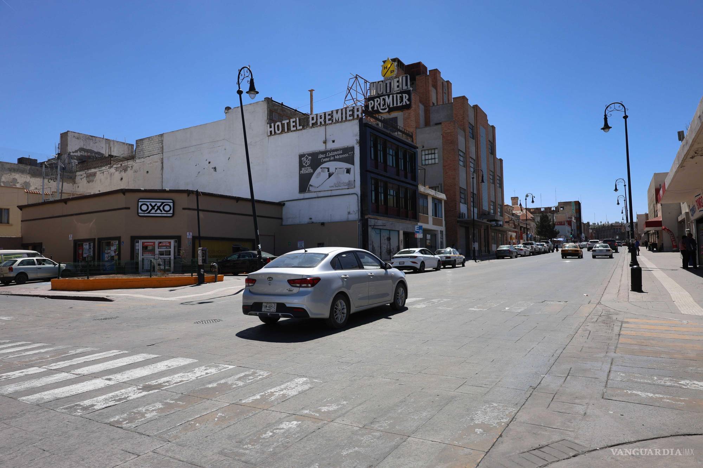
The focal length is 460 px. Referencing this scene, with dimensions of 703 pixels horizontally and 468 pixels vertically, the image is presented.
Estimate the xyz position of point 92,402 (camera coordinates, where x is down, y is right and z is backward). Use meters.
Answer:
(1.79, -2.75, -4.88)

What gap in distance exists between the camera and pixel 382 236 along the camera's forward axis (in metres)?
39.8

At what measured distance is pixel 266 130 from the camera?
4159 cm

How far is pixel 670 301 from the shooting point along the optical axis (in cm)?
1231

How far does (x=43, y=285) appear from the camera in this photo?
2381 centimetres

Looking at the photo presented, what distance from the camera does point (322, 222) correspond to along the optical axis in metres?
37.8

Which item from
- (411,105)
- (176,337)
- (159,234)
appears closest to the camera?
(176,337)

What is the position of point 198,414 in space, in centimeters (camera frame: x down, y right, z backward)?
(174, -147, -443)

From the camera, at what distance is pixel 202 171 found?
44812mm

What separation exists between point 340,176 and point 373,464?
35062 mm

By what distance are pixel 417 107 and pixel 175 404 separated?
189 ft

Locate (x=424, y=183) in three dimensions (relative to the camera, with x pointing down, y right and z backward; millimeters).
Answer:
(-6521, 9287, -58844)

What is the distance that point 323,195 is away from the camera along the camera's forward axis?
38.3 m

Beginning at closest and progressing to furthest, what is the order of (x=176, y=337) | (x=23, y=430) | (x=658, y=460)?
(x=658, y=460), (x=23, y=430), (x=176, y=337)

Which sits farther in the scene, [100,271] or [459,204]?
[459,204]

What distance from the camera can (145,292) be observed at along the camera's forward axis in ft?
63.0

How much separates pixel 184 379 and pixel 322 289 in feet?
11.0

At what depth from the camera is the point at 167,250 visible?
30500 mm

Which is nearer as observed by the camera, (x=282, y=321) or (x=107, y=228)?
(x=282, y=321)

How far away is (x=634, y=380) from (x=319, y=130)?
35392 millimetres

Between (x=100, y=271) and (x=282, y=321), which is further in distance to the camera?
(x=100, y=271)

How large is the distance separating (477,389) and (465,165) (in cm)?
5886

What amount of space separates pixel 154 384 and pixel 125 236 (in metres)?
27.2
